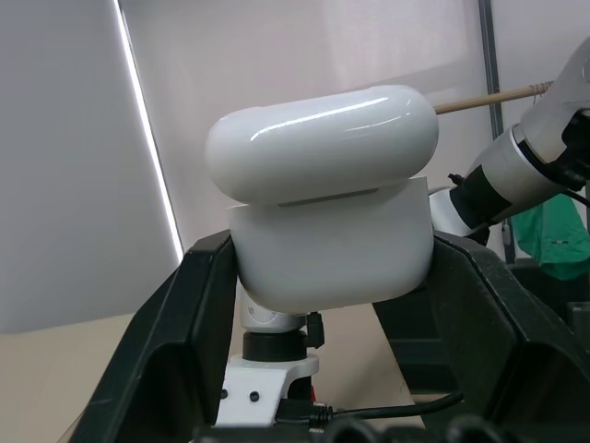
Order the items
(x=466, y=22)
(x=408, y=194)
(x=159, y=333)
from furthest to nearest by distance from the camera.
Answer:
(x=466, y=22) → (x=408, y=194) → (x=159, y=333)

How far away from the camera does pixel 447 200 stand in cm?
31.8

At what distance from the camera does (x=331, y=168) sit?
0.07 meters

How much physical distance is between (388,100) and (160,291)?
0.192ft

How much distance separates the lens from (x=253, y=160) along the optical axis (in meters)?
0.07

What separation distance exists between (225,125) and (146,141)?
1.16m

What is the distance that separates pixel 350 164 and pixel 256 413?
186 millimetres

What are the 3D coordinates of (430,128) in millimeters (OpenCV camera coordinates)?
(28, -19, 74)

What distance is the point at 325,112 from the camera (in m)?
0.07

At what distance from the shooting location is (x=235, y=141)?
0.07 metres

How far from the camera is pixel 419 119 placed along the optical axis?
0.07 meters

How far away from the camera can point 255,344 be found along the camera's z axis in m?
0.27

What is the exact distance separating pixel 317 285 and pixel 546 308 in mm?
46

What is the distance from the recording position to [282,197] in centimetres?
8.0

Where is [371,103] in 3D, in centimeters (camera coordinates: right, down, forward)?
(1.5, -2.4, 7.3)

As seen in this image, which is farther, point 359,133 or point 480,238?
point 480,238

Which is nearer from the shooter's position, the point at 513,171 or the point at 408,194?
the point at 408,194

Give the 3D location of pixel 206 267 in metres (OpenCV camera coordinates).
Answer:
(-0.019, 0.009, 0.077)

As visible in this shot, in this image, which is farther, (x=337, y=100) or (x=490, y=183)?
(x=490, y=183)

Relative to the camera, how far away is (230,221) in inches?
3.61

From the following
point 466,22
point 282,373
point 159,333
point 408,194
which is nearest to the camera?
point 159,333

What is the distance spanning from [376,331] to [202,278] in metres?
0.41

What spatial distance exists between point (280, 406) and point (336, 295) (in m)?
0.16
